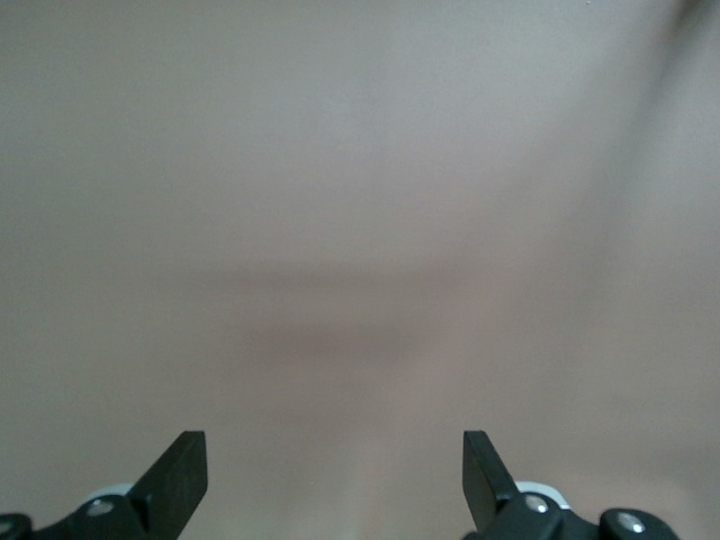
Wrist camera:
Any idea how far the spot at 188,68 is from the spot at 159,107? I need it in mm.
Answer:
62
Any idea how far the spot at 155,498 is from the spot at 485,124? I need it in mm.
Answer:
572
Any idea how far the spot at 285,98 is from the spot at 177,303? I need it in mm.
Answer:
313
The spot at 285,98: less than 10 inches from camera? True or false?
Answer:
False
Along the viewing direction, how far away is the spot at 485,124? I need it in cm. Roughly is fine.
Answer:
58
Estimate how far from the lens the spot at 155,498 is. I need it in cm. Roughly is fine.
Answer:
12
